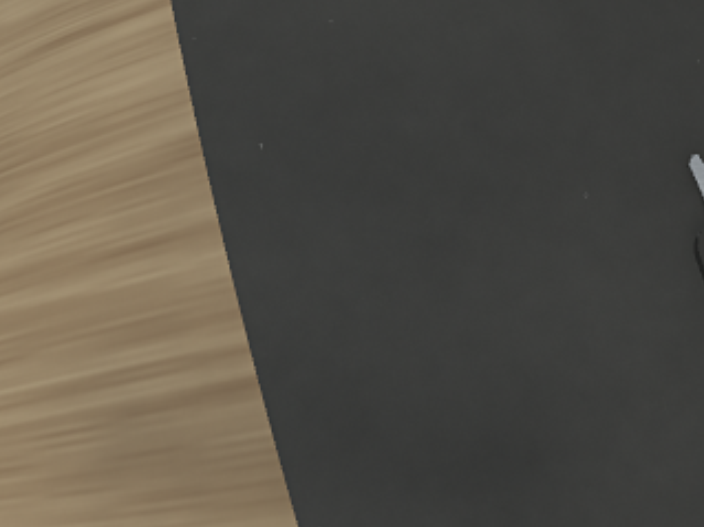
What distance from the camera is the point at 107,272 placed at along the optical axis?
20.7cm

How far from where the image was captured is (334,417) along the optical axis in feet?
0.589

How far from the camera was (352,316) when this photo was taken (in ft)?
0.618

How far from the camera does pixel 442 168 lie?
200 millimetres

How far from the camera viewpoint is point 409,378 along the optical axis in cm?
18.0

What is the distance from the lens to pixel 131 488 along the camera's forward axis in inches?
7.17
